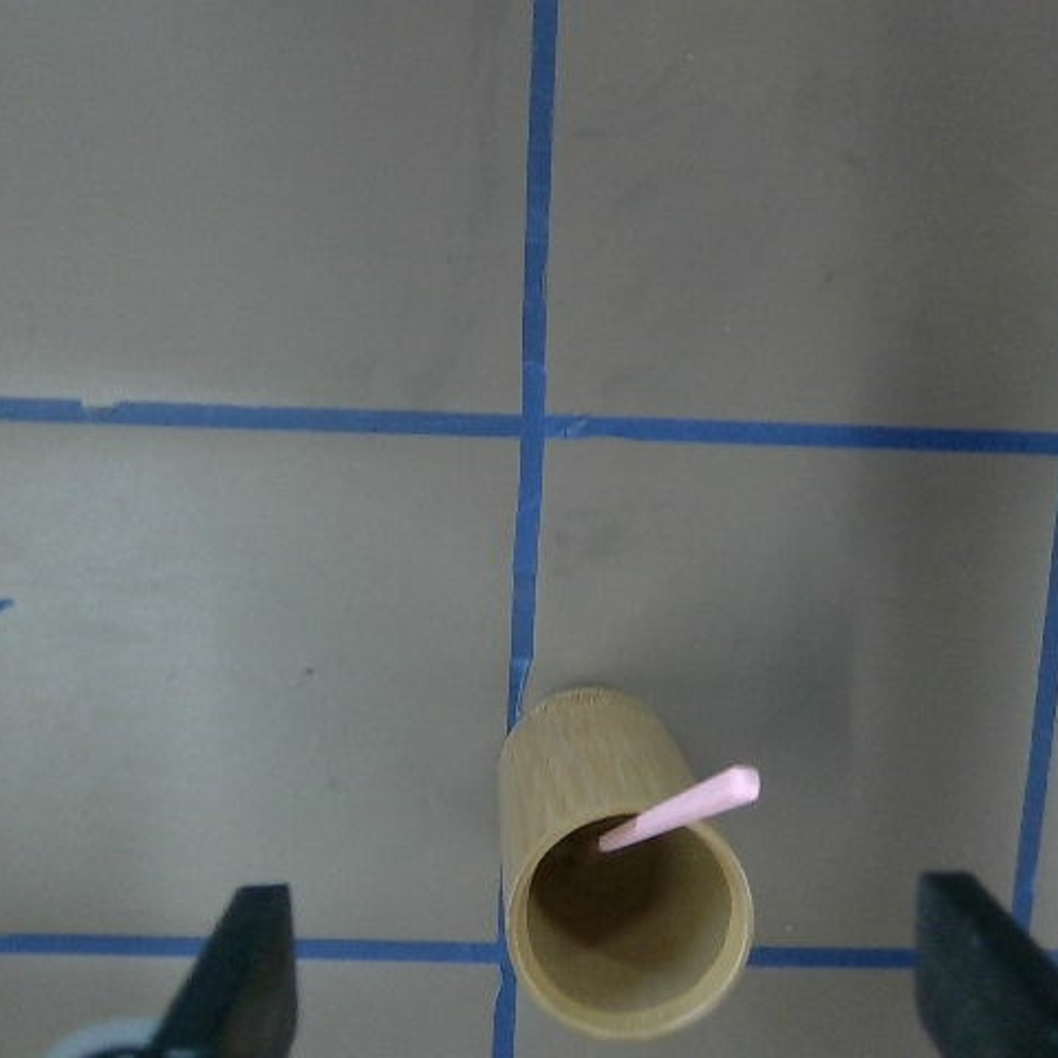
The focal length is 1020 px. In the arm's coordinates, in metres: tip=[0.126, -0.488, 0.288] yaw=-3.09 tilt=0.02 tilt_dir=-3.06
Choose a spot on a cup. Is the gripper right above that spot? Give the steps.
Cup: at (633, 937)
Spot straight below the gripper: (539, 602)
Error right in the picture ≈ 0.032 m
Error up in the picture ≈ -0.116 m
Picture right, in the arm's axes = (cos(yaw), sin(yaw)) = (cos(-3.09), sin(-3.09)) = (-0.999, -0.052)
Picture up, in the arm's axes = (-sin(yaw), cos(yaw)) = (0.052, -0.999)
Move = error right × picture right + error up × picture up = 0.032 × (-0.999, -0.052) + (-0.116) × (0.052, -0.999) = (-0.038, 0.114) m
Goal = tip + move = (0.126, -0.488) + (-0.038, 0.114) = (0.088, -0.374) m
Length of the move = √((-0.038)² + 0.114²) = 0.120 m
Lined up (within 0.02 m)? 0.120 ≥ 0.02, so no
